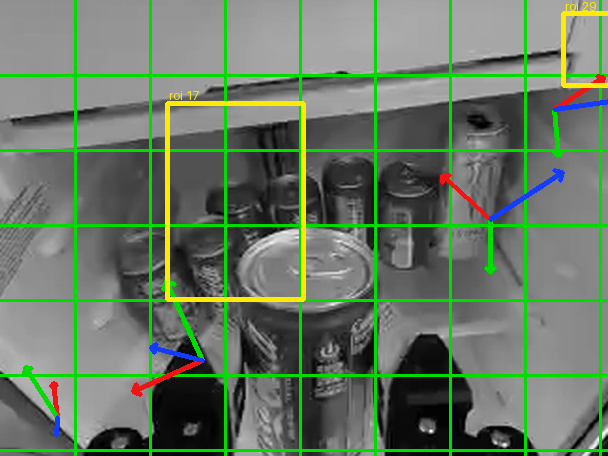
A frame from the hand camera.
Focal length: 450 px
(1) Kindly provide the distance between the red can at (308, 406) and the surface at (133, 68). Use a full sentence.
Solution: Taking depth into account, the red can at (308, 406) and the surface at (133, 68) are 18.6 centimeters apart.
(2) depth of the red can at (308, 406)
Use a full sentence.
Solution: The depth of the red can at (308, 406) is 17.6 centimeters.
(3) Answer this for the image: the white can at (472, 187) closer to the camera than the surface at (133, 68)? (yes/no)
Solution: No
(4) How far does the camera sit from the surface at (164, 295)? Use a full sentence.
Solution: Along the camera's viewing axis, the surface at (164, 295) is 39.9 centimeters out.
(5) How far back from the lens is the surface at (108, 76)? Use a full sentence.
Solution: In this image, the depth of the surface at (108, 76) is roughly 23.6 centimeters.
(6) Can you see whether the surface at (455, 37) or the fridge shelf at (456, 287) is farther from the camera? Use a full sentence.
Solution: Looking at the surface at (455, 37) and the fridge shelf at (456, 287), the one further back is the fridge shelf at (456, 287).
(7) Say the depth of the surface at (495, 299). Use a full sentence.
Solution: The distance between the camera and the surface at (495, 299) comes out to 45.3 centimeters.
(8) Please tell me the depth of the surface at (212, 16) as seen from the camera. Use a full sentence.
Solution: Measured from the camera, the surface at (212, 16) is 22.2 centimeters away.
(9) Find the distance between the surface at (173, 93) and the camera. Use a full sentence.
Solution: The depth of the surface at (173, 93) is 24.6 centimeters.
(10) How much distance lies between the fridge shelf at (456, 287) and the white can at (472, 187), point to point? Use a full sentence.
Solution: The actual distance between the fridge shelf at (456, 287) and the white can at (472, 187) is close to 11.4 centimeters.
